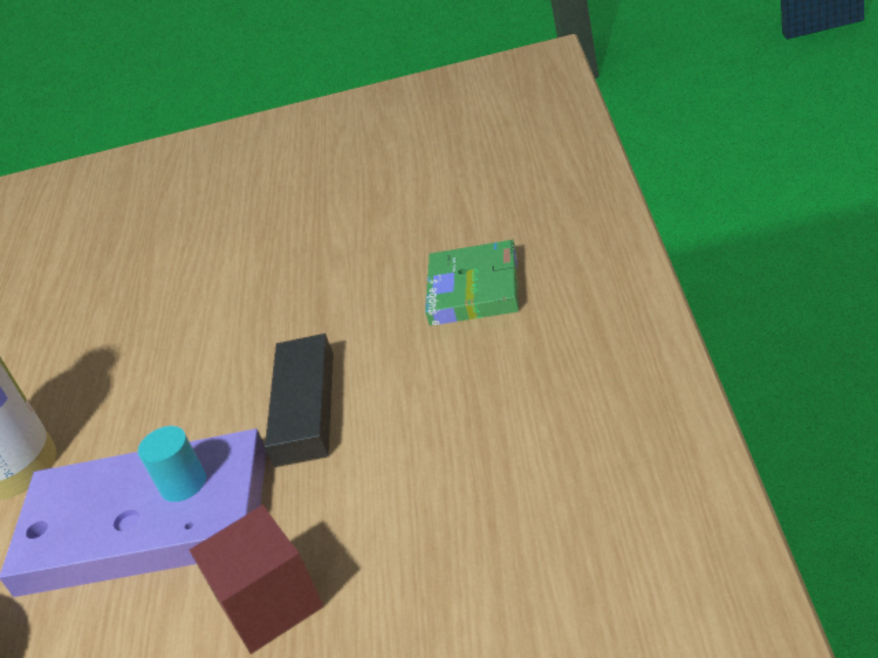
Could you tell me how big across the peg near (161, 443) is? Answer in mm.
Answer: approx. 27 mm
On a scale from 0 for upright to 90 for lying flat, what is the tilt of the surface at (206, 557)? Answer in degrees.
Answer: approx. 89 degrees
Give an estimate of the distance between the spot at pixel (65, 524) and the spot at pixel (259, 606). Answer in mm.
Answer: approx. 152 mm
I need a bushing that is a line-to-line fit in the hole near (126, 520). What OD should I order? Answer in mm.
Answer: approx. 15 mm
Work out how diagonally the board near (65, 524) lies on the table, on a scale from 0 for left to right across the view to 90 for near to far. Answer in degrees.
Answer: approx. 2 degrees
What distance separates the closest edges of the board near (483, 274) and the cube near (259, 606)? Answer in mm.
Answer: approx. 188 mm
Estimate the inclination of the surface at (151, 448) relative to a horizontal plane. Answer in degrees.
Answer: approx. 0 degrees
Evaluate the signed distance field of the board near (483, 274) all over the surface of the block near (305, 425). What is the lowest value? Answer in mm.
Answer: approx. 63 mm
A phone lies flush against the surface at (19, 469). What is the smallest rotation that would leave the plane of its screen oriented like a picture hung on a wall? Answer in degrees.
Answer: approx. 1 degree
